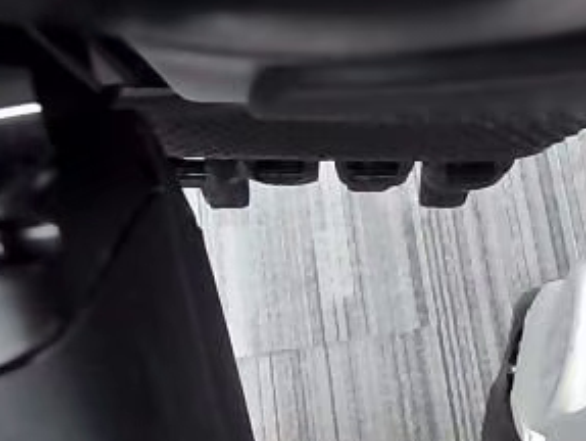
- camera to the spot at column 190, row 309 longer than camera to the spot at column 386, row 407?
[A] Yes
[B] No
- B
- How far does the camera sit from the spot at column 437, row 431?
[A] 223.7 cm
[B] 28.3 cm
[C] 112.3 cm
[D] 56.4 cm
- D
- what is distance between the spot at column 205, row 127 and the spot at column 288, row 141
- 1.2 cm
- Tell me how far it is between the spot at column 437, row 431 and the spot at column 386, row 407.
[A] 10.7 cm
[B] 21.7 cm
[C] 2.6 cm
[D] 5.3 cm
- D
